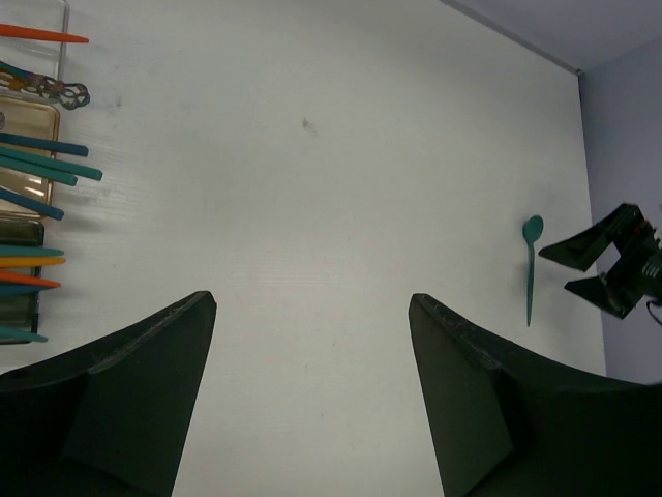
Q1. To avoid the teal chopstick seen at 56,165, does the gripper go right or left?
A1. Right

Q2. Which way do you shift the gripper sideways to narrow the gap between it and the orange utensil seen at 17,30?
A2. Left

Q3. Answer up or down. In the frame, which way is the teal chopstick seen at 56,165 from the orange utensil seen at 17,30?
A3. Down

